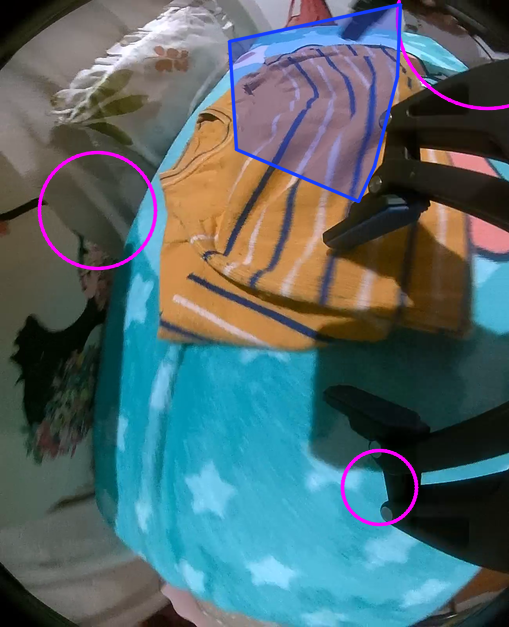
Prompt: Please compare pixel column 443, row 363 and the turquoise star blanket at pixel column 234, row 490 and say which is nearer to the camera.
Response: Pixel column 443, row 363 is closest.

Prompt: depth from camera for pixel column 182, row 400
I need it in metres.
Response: About 0.187 meters from the camera.

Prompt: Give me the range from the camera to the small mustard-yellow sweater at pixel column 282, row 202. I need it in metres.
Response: The depth is 0.147 meters.

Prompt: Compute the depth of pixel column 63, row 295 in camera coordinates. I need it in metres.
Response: Somewhere near 0.168 meters.

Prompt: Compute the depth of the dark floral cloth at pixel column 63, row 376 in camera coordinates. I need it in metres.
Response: About 0.164 meters from the camera.

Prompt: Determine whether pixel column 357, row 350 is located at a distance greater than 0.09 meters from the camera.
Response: Yep.

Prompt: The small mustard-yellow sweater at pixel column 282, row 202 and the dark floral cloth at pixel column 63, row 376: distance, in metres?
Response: That's roughly 0.240 meters.

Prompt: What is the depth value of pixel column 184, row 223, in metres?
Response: Around 0.186 meters.

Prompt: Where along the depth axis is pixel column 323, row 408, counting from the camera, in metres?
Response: Roughly 0.146 meters from the viewpoint.

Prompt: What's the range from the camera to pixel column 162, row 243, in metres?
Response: I'd estimate 0.215 meters.

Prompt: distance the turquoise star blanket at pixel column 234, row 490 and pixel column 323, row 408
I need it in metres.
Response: Looks like 0.100 meters.

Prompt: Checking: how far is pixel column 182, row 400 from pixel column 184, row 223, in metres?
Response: They're about 0.149 meters apart.

